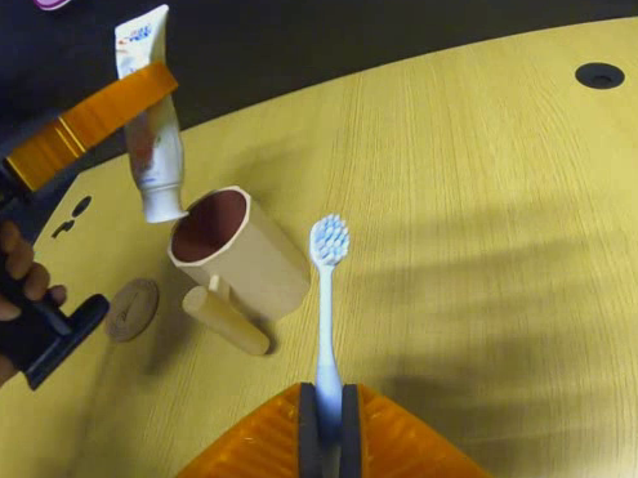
[request] In this picture, how far from the camera is the wooden desk at <529, 251>, in cm?
[reply] 27.2 centimetres
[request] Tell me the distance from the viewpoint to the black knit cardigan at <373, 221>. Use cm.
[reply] black knit cardigan not visible
[request] Tell me the distance from the camera to the beige cup. Use cm.
[reply] 28.7 centimetres
